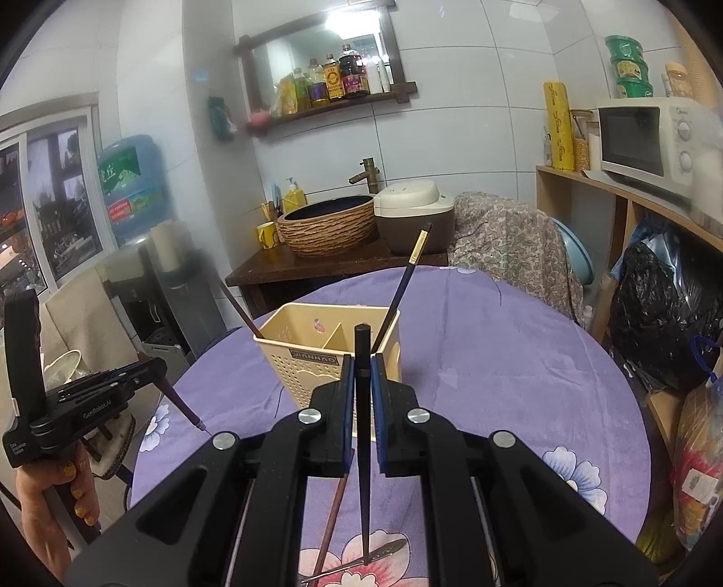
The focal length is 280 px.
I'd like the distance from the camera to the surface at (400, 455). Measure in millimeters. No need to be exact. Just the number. 67
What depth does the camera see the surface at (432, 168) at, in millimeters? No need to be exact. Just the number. 1067
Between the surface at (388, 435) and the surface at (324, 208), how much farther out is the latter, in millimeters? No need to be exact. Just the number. 1039
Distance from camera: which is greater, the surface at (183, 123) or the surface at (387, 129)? surface at (387, 129)
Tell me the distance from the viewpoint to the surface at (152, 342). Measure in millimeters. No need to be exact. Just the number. 909
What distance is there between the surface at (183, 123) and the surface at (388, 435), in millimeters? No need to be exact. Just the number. 1148
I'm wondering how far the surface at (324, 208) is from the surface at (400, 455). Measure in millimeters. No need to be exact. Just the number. 1130
